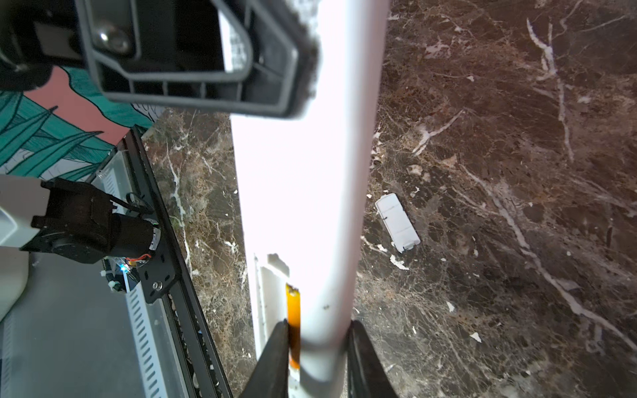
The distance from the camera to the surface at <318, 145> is 2.2 in.
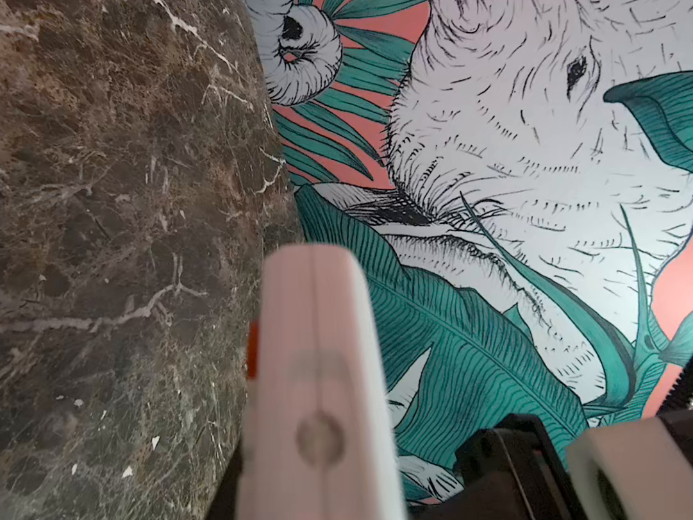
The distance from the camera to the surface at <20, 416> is 7.6 in.
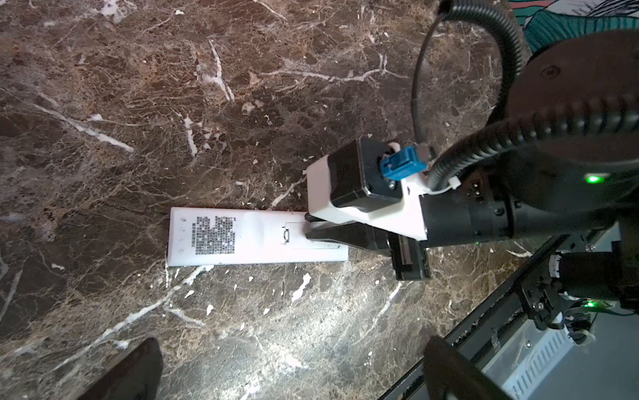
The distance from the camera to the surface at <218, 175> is 10.5 in.
